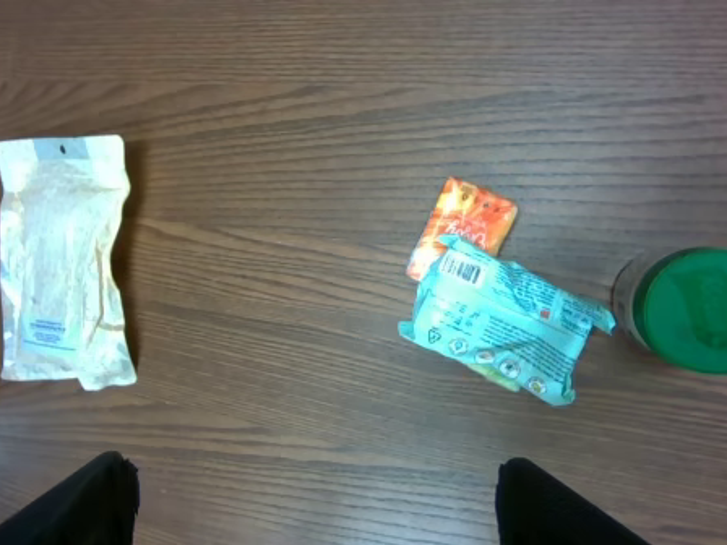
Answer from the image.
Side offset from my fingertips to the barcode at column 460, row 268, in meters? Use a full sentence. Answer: The side offset from the fingertips to the barcode at column 460, row 268 works out to 0.085 m to the right.
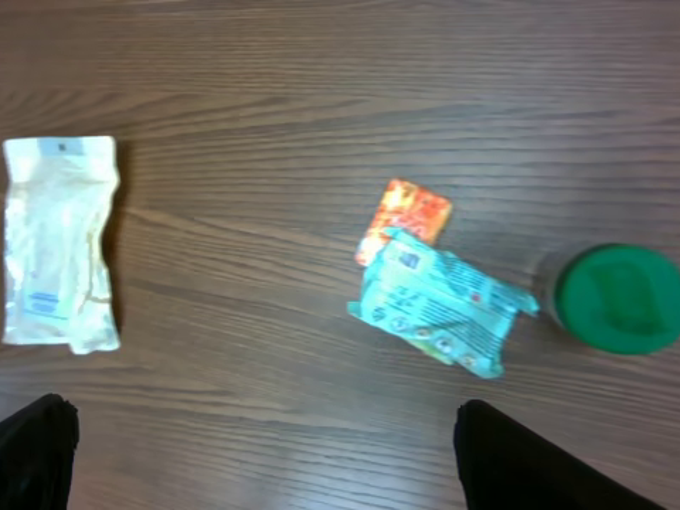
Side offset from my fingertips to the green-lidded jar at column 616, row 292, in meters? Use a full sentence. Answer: The side offset from the fingertips to the green-lidded jar at column 616, row 292 works out to 0.203 m to the right.
